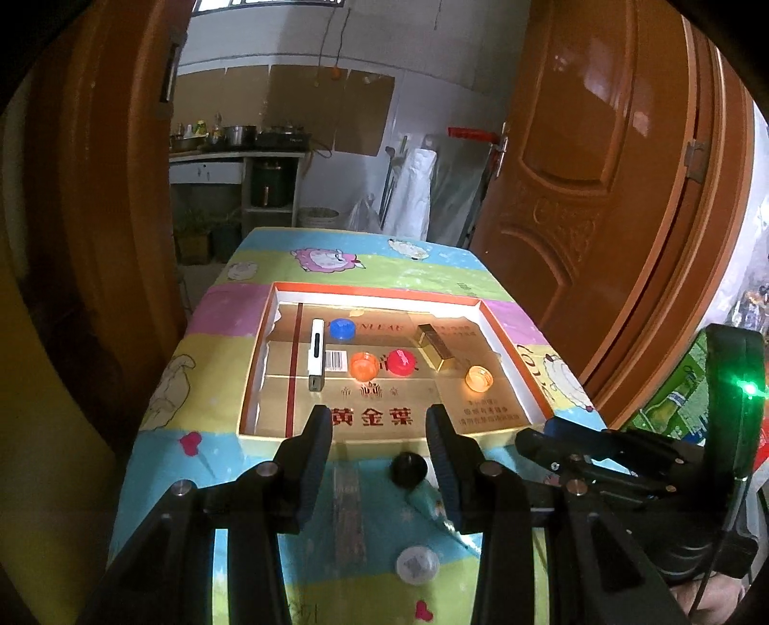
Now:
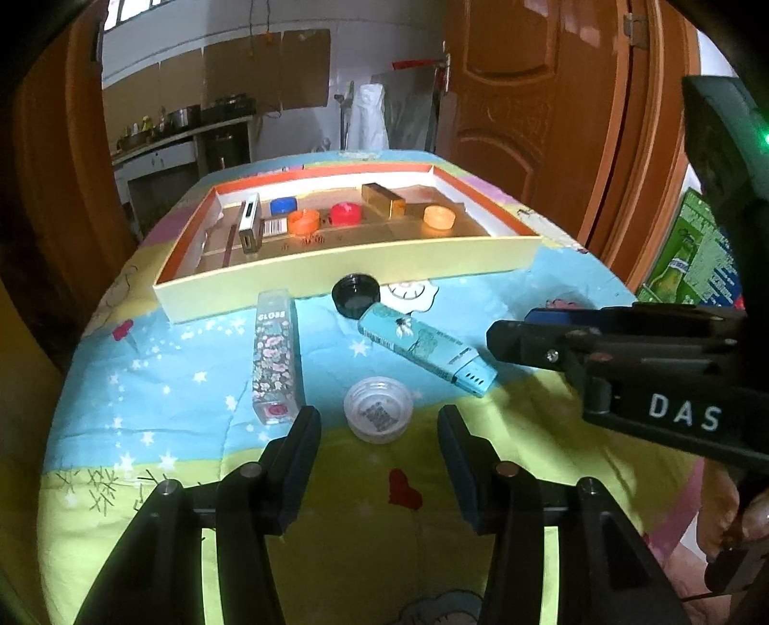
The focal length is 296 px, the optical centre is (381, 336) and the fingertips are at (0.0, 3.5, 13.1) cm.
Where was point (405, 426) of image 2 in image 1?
[432, 577]
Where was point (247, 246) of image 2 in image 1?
[313, 386]
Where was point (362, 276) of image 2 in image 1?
[415, 457]
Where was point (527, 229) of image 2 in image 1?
[549, 404]
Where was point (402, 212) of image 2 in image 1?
[449, 367]
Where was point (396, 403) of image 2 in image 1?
[429, 563]
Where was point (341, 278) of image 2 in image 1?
[398, 455]
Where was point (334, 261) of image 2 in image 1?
[395, 447]
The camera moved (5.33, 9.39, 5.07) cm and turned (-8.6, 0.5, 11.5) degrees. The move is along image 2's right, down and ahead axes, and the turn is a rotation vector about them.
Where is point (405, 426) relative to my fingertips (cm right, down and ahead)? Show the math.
Same point in image 1: (432, 577)
Lens distortion: too large to triangulate
Estimated depth ≈ 12.6 cm
Right of the camera ≈ 1.1 cm
Down from the camera ≈ 4.0 cm
Offset = (right, down, depth) − fingertips = (1.1, 4.0, 12.6) − (0.0, 3.5, 13.1) = (1.1, 0.5, -0.5) cm
Between the fingers? yes
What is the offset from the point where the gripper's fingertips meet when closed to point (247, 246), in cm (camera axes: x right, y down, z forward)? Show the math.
Same point in image 1: (313, 386)
Lens distortion: too large to triangulate
Estimated depth ≈ 22.2 cm
Right of the camera ≈ -11.3 cm
Down from the camera ≈ -7.5 cm
Offset = (right, down, depth) − fingertips = (-11.3, -7.5, 22.2) − (0.0, 3.5, 13.1) = (-11.3, -11.0, 9.1) cm
Between the fingers? no
